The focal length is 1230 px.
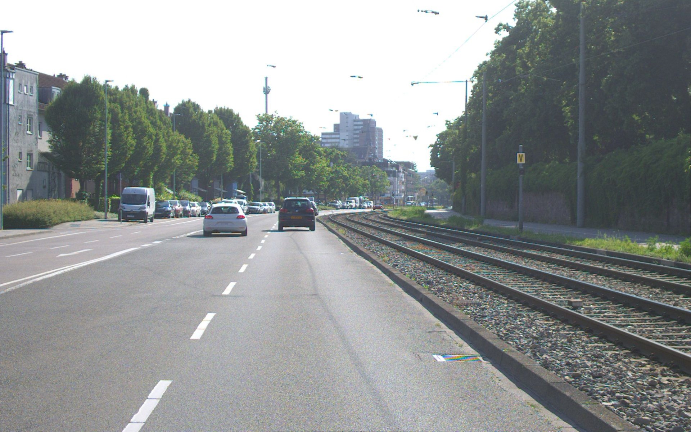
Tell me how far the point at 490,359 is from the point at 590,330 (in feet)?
9.52

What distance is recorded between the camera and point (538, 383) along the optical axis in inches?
399

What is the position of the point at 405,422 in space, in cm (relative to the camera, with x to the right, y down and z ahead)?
(43, 146, 861)

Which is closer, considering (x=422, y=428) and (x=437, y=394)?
(x=422, y=428)

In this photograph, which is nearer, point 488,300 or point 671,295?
point 488,300

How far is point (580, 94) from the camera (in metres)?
67.1

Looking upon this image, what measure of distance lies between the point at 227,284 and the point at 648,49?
48.7m

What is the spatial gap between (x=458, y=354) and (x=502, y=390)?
230 centimetres

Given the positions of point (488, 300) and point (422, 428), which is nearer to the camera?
point (422, 428)

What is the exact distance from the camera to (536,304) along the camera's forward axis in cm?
1796

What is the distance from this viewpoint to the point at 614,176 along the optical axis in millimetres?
54275

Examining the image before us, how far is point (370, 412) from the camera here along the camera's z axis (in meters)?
9.03

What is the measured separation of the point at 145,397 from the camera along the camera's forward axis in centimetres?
939

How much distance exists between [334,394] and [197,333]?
452 centimetres

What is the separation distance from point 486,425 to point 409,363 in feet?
10.7

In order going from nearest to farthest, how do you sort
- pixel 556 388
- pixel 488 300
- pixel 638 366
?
pixel 556 388
pixel 638 366
pixel 488 300

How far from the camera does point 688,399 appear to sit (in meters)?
9.55

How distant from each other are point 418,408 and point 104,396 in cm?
242

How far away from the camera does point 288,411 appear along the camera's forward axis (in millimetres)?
8911

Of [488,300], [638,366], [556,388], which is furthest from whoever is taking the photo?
[488,300]

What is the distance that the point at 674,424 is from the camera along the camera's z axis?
8.05 metres

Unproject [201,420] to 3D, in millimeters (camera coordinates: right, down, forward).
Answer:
(-985, 1439, 8562)

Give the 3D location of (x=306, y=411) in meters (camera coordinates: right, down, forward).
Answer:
(-0.27, 1.43, 8.91)
